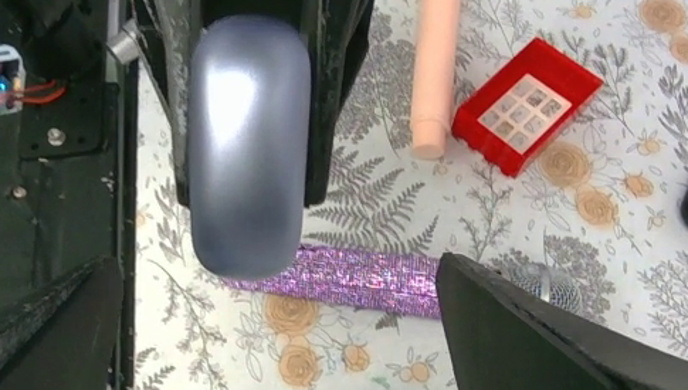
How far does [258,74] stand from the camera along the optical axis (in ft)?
0.426

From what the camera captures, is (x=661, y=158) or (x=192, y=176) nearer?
(x=192, y=176)

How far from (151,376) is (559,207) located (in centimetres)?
32.2

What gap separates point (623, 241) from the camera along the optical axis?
0.467 m

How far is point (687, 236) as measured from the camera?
46.9 centimetres

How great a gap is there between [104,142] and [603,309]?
0.398m

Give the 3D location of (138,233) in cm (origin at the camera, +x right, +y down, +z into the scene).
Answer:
(-16.0, 3.0, 46.1)

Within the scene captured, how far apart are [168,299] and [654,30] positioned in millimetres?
464

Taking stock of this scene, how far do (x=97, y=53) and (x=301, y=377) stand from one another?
325 millimetres

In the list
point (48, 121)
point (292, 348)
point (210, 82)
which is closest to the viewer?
point (210, 82)

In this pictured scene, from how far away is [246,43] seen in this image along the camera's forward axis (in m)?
0.131

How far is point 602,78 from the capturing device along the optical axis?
52.9 centimetres

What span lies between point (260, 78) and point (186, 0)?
0.038 m

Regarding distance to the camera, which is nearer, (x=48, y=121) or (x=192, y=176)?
(x=192, y=176)

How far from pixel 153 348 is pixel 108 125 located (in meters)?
0.194

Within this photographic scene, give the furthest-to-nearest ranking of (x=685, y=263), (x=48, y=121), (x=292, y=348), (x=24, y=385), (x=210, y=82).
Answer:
1. (x=48, y=121)
2. (x=685, y=263)
3. (x=292, y=348)
4. (x=210, y=82)
5. (x=24, y=385)

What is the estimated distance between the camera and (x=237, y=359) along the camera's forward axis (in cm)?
42.1

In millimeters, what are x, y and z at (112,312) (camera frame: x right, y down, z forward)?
(-54, 27, 138)

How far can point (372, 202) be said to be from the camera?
1.562 ft

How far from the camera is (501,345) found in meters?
0.110

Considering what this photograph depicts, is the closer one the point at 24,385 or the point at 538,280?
the point at 24,385

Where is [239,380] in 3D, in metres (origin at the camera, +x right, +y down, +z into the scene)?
(-0.073, 0.127, 0.415)

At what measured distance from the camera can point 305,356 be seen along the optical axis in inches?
16.68
